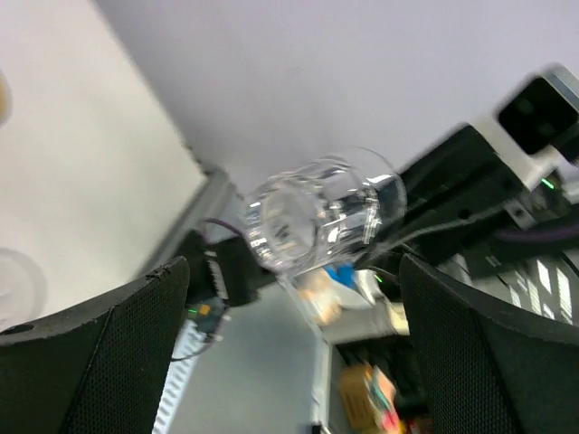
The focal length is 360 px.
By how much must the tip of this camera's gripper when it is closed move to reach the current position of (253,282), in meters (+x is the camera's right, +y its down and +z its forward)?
(-0.048, 0.059, 0.282)

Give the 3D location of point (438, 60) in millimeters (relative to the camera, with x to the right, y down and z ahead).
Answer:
(240, -265, 588)

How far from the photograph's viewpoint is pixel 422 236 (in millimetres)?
226

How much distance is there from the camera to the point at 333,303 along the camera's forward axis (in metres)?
0.862

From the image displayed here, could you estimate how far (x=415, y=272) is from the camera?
0.407ft

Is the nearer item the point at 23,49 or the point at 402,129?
the point at 23,49

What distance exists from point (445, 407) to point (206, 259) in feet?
1.264

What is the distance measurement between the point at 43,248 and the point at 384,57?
56.0 cm

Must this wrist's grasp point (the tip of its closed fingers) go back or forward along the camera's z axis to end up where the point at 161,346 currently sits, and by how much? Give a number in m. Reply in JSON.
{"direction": "back", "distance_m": 0.030}

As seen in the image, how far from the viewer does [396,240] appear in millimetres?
188

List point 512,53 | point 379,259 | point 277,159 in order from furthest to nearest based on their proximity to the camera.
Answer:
point 277,159, point 512,53, point 379,259

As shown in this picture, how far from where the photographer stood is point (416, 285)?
12.4 centimetres

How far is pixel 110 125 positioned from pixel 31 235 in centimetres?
20.3

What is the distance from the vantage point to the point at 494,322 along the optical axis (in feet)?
0.253

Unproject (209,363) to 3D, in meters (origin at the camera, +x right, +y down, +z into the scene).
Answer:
(-0.125, 0.212, 0.517)

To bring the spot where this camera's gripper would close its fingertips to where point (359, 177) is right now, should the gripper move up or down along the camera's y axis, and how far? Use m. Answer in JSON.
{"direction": "up", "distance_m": 0.039}

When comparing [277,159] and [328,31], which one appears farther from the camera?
[277,159]

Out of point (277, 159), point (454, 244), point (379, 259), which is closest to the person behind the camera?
point (379, 259)

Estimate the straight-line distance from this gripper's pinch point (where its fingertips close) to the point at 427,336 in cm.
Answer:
6.0

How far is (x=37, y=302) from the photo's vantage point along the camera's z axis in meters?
0.327

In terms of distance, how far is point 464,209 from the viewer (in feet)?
0.700

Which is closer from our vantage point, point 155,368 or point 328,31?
point 155,368

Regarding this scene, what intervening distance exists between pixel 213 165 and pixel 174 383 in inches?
17.27

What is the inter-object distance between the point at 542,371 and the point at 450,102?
0.658 metres

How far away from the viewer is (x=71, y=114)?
42.7 cm

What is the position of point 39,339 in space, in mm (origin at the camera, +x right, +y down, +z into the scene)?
(-49, 23, 68)
